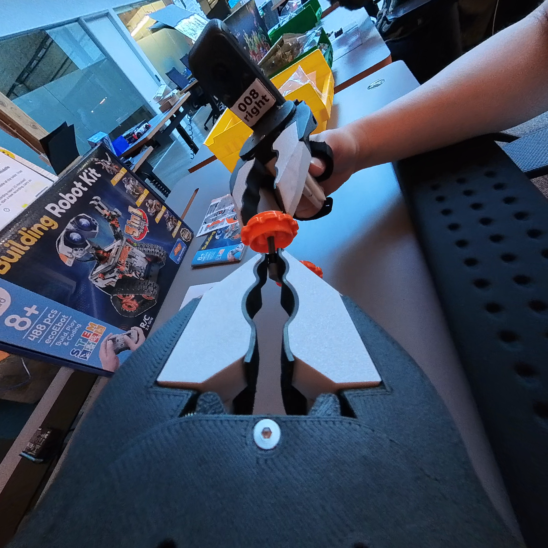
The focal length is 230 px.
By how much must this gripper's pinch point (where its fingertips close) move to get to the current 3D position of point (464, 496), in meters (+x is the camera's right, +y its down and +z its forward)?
(0.037, 0.057, -0.108)

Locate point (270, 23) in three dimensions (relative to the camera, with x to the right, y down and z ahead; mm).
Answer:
(-44, -2864, 2629)

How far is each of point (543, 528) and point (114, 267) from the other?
481mm

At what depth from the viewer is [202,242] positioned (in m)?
0.483

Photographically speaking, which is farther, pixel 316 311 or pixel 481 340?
pixel 481 340

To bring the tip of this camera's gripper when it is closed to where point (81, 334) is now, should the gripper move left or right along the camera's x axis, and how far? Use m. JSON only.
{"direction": "left", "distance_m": 0.263}

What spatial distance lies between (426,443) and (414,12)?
3.390 feet

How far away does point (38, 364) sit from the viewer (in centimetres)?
145.0

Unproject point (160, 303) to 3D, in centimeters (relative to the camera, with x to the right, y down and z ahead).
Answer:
(-21.1, 5.6, 42.9)

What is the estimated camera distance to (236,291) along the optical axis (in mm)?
99

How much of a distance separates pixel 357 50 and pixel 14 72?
531.4 centimetres

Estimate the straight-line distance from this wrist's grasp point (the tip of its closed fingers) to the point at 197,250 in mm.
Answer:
377

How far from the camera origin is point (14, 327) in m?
0.263

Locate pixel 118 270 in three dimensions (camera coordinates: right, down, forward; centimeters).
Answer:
(-25.1, -0.5, 37.1)

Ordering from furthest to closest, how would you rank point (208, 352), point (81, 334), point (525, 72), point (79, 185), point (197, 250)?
point (197, 250) → point (79, 185) → point (81, 334) → point (525, 72) → point (208, 352)

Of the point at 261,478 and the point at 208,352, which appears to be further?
the point at 208,352

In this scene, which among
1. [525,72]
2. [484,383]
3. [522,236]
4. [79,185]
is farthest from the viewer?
[79,185]

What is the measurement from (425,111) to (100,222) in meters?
0.456

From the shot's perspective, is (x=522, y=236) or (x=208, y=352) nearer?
(x=208, y=352)

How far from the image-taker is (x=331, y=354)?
0.235 feet

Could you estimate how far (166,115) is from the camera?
239.7cm

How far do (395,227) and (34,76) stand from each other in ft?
19.207

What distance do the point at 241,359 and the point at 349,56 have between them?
1011mm

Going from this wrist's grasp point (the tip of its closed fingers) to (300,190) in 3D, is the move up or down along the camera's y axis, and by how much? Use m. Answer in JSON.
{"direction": "up", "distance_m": 0.044}

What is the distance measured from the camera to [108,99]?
4.487 m

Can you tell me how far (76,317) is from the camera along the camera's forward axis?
12.31 inches

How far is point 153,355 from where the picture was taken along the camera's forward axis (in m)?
0.072
